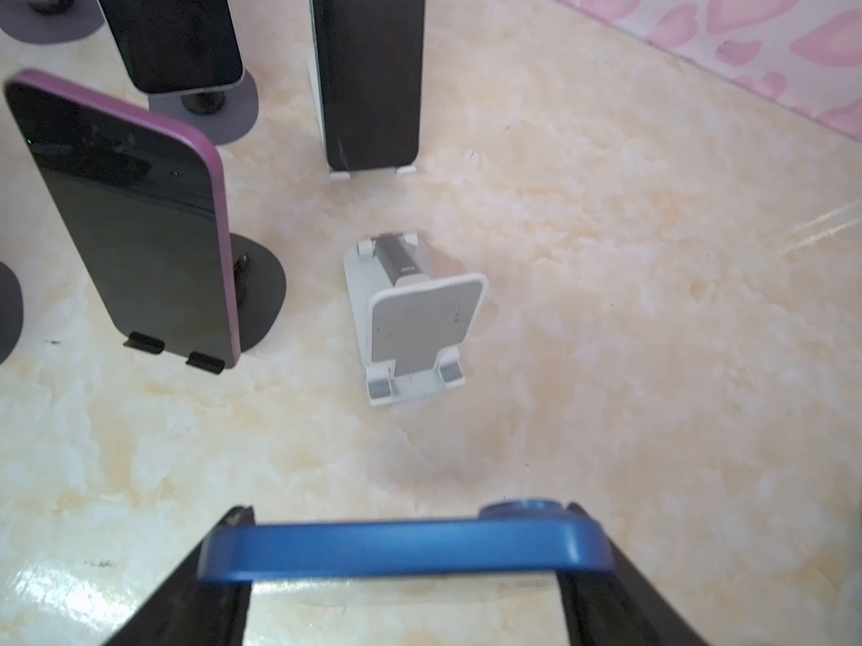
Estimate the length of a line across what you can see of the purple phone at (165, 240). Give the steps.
True size ≈ 14.5 cm
Edges: (94, 91), (226, 366)
Size in pixels = √((226 - 94)² + (366 - 91)²) = 305 px
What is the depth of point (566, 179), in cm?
35.4
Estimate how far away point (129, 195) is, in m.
0.151
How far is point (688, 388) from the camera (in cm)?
31.4
